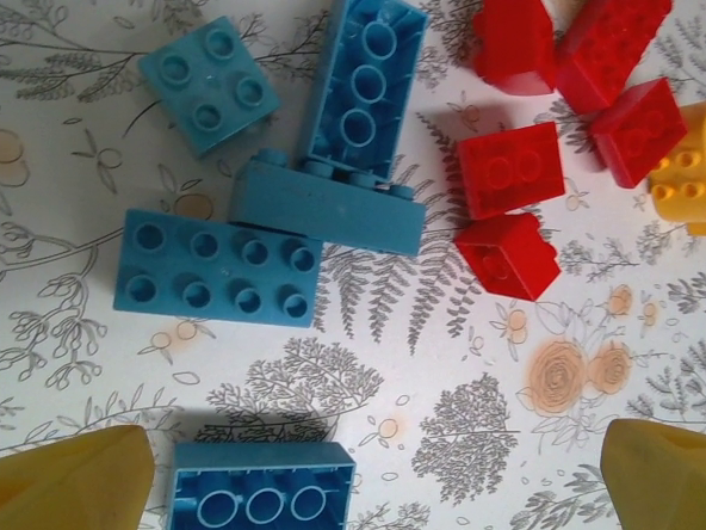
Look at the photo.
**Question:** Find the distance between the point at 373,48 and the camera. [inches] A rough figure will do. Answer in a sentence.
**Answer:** Along the camera's viewing axis, the point at 373,48 is 7 inches out.

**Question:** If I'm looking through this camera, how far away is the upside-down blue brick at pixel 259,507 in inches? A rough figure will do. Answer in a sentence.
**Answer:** The upside-down blue brick at pixel 259,507 sits 6 inches from the camera.

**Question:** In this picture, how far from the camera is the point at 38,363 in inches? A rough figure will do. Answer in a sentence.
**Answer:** In camera coordinates, the point at 38,363 has a depth of 6 inches.

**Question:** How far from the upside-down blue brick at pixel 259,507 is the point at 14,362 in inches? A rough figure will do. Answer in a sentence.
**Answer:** In the real scene, the point at 14,362 and the upside-down blue brick at pixel 259,507 are separated by 4 inches, point to point.

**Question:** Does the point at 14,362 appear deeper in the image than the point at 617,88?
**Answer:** No

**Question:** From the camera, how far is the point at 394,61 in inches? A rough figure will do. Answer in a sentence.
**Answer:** The z-distance from the camera to the point at 394,61 is 7 inches.

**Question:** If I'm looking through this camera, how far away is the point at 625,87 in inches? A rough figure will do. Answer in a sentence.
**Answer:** In camera coordinates, the point at 625,87 has a depth of 9 inches.

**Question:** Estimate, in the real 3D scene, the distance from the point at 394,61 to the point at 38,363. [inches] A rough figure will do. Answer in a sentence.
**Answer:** The actual distance between the point at 394,61 and the point at 38,363 is close to 6 inches.

